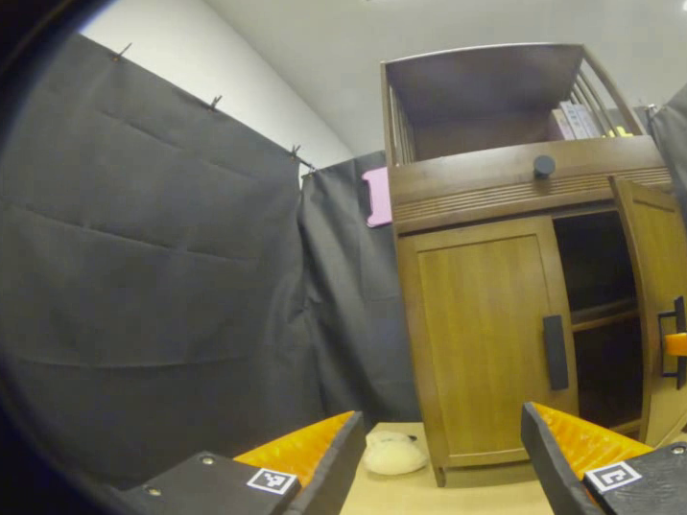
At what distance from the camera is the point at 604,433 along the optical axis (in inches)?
2.57

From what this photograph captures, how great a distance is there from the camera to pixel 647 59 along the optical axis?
32.8 cm

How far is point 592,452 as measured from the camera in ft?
0.197

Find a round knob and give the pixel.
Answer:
(544, 165)

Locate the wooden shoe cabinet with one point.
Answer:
(481, 182)

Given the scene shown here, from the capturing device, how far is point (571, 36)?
420mm

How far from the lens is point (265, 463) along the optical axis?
87mm

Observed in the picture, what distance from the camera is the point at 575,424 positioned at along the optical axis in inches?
3.17
